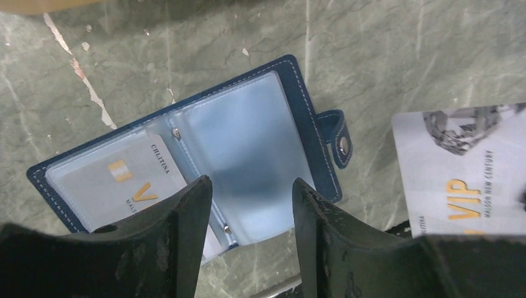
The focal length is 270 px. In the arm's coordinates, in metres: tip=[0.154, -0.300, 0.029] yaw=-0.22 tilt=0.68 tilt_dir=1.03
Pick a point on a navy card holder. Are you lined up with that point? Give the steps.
Navy card holder: pixel (245, 135)
Where the gripper would land if lowered vertically: (248, 176)
Offset right in the image ≈ -0.001 m
Offset up in the image ≈ 0.025 m
Image right, in the arm's axes = (cos(yaw), sin(yaw)) = (cos(-0.22), sin(-0.22)) = (0.976, -0.218)
Image up, in the arm's axes = (-sin(yaw), cos(yaw)) = (0.218, 0.976)
Move = offset right * image right + offset up * image up = -0.001 * (0.976, -0.218) + 0.025 * (0.218, 0.976) = (0.004, 0.025) m
Target = tip + move = (0.154, -0.300) + (0.004, 0.025) = (0.158, -0.275) m
Distance to move = sqrt(0.004^2 + 0.025^2) = 0.025 m
Lined up (within 0.02 m)? 0.025 >= 0.02, so no
